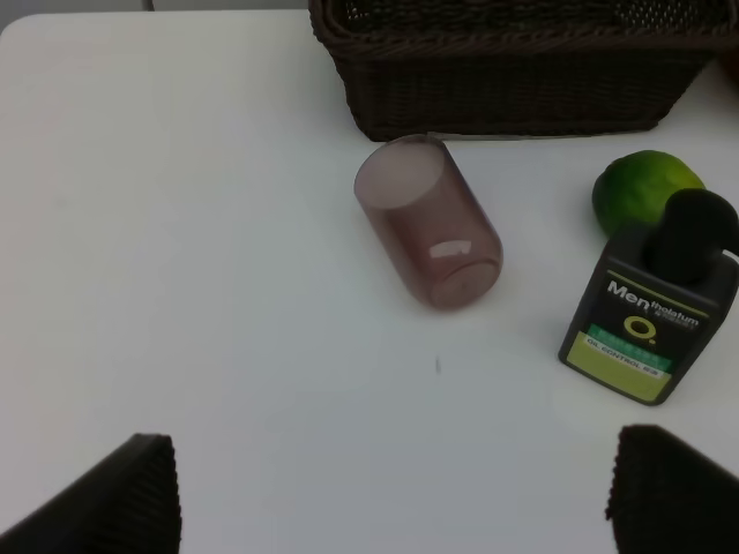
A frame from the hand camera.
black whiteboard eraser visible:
no
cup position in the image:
430,221
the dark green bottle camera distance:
13.4 inches
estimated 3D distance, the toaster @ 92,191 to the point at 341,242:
not in the image
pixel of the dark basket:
509,70
